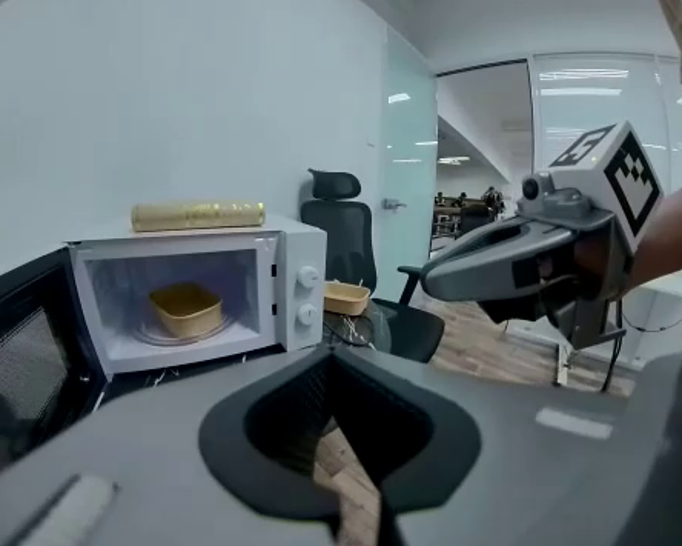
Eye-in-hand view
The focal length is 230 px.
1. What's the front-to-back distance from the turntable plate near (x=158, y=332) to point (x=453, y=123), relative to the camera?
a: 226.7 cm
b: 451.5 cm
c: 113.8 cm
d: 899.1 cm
a
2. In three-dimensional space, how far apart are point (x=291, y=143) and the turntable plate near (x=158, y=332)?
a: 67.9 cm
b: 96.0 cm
b
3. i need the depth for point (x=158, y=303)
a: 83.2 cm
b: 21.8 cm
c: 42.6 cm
c
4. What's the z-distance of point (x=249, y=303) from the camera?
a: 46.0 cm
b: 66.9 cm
a
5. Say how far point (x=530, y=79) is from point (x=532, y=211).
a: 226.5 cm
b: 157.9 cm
a
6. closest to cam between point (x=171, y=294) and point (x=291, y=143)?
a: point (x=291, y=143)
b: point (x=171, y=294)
b
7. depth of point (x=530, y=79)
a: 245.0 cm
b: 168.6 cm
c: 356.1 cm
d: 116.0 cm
d
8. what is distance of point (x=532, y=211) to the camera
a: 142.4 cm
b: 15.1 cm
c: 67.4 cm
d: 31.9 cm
b
